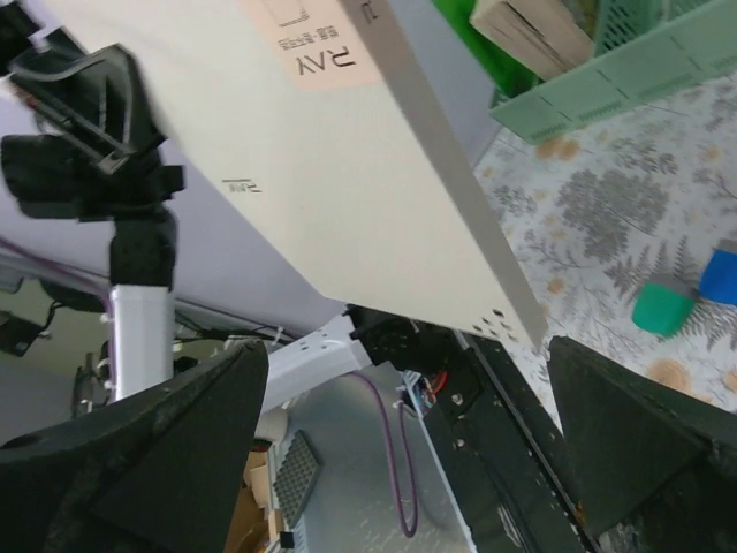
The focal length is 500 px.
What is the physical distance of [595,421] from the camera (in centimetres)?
10.6

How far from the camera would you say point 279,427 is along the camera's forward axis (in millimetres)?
1057

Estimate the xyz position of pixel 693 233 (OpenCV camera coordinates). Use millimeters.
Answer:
(307, -41, 444)

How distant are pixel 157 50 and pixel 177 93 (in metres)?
0.031

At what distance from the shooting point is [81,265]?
2.794ft

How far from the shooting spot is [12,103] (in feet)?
2.311

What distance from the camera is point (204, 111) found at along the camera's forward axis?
0.321 metres

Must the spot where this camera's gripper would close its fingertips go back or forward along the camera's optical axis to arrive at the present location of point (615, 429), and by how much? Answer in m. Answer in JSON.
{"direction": "back", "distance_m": 0.054}

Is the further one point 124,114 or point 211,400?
point 124,114

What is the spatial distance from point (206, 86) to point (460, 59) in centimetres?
59.7

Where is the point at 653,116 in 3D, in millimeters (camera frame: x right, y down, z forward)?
(317, -178, 528)

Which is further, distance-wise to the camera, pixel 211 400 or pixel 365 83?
pixel 365 83

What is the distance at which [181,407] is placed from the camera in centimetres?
9.6

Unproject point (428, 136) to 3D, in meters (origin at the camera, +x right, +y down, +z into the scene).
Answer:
(0.028, -0.065, 0.230)

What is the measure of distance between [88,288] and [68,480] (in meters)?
0.904

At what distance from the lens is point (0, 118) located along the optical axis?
71.1 cm

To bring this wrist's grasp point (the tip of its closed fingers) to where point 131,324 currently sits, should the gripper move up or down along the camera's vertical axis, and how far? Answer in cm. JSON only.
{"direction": "down", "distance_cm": 2.7}

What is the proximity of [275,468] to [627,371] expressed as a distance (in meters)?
1.024

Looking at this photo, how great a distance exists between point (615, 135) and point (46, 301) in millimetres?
946

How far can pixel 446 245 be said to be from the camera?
0.935 feet

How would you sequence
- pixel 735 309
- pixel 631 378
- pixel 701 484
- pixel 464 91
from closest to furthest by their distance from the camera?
pixel 701 484, pixel 631 378, pixel 735 309, pixel 464 91

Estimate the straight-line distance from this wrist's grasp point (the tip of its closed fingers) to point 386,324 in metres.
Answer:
0.459

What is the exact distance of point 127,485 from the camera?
0.079 metres

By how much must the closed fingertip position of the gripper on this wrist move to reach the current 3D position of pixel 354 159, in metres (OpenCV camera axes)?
(-0.019, -0.082, 0.120)

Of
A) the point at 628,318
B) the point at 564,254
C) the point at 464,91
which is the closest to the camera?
the point at 628,318

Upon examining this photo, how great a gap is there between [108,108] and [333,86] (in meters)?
0.210

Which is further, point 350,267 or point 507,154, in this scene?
point 507,154
